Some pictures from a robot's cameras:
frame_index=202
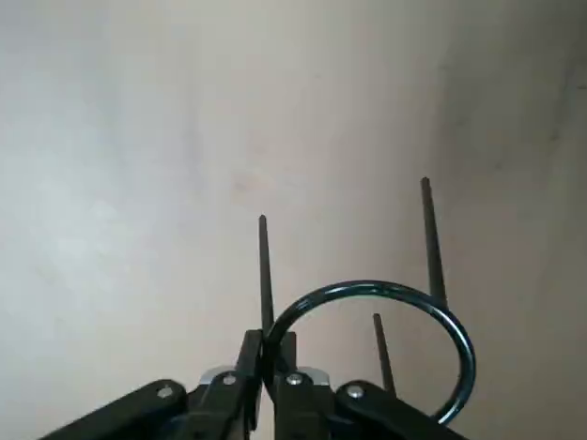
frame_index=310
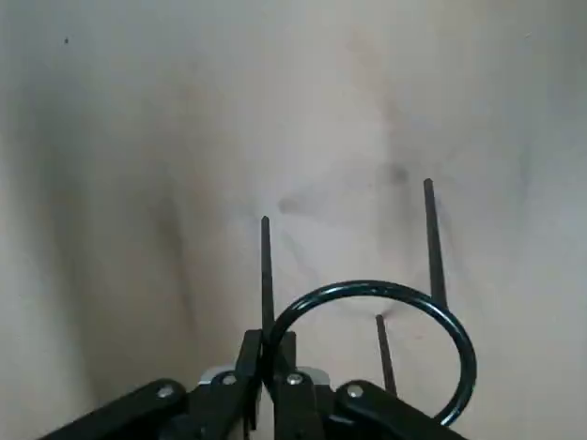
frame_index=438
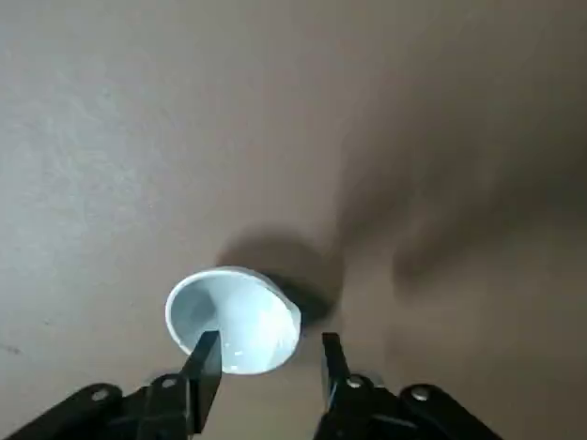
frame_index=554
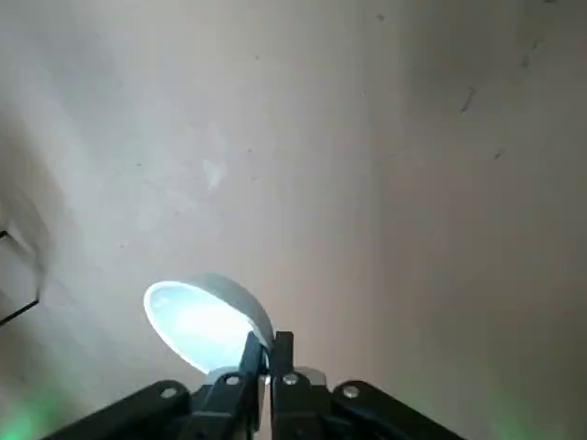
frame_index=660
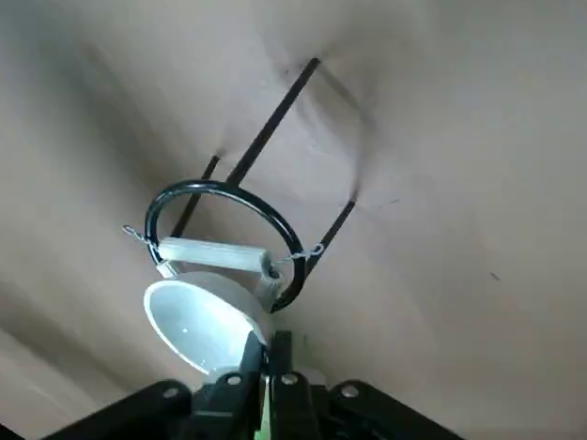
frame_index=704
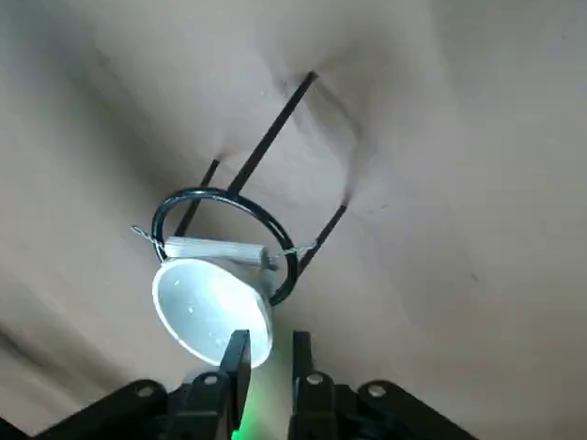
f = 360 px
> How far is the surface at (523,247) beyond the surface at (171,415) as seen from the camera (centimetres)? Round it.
19 cm
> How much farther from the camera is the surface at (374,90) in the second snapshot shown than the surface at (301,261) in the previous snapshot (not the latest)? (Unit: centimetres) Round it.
9 cm
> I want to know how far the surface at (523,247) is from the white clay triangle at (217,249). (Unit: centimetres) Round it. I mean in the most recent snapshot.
24 cm
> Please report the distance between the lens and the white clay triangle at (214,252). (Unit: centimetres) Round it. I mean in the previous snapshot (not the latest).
15 cm
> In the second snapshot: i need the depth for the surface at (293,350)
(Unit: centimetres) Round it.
13 cm
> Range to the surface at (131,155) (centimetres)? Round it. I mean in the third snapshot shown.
16 cm
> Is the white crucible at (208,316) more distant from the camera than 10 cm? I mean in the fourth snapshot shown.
yes
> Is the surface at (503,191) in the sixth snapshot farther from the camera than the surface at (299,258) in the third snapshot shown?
yes
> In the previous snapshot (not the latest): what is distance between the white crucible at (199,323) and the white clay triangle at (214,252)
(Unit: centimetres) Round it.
4 cm
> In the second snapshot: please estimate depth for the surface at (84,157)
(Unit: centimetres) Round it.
29 cm
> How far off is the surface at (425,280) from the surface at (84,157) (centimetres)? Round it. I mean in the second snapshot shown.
28 cm
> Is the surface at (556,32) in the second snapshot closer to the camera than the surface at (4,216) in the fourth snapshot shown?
yes
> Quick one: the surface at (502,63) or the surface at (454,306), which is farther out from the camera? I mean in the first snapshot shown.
the surface at (454,306)
